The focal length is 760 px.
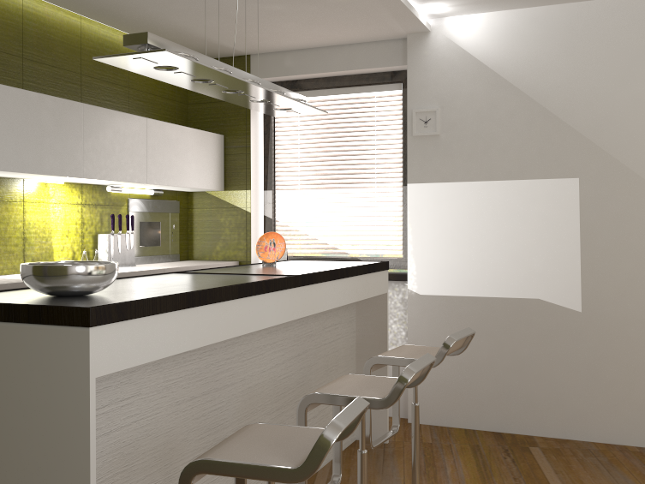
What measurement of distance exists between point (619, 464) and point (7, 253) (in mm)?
3651

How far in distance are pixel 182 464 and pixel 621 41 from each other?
3666 millimetres

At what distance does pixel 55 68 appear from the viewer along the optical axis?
14.8 feet

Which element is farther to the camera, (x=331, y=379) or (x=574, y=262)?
(x=574, y=262)

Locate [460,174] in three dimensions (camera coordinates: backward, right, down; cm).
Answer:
(-512, 92, -45)

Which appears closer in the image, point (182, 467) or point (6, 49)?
point (182, 467)

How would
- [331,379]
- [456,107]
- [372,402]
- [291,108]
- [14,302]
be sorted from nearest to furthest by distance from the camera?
[14,302] → [372,402] → [291,108] → [331,379] → [456,107]

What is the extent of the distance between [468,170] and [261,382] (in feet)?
7.55

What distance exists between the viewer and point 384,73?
5.57 metres

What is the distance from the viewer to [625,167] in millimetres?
4769

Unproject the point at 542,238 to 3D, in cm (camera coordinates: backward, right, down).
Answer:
(-495, 140, -2)

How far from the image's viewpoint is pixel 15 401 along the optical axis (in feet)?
6.96

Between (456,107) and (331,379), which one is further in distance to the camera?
(456,107)

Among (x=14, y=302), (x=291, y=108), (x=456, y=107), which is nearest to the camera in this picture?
(x=14, y=302)

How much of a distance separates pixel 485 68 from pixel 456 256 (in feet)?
4.12

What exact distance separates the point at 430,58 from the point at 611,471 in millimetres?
2787

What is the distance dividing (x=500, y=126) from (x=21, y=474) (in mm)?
3806

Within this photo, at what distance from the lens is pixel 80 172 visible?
13.9ft

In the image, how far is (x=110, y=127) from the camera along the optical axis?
4.49 m

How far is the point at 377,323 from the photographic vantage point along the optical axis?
4.79m

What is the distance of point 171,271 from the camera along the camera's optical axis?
4919 mm

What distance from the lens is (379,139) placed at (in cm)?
563

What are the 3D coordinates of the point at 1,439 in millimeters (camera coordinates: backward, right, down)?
(-2145, -925, 570)
